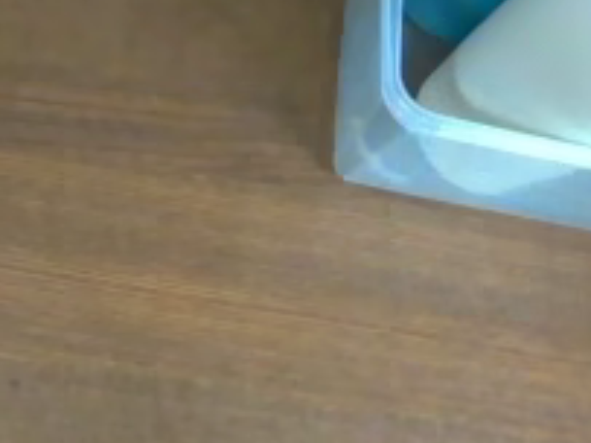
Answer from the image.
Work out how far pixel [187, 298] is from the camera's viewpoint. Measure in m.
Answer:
0.432 meters
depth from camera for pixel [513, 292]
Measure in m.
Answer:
0.479 meters
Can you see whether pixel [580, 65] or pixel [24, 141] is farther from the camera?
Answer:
pixel [24, 141]
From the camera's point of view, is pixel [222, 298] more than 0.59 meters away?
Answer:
nope
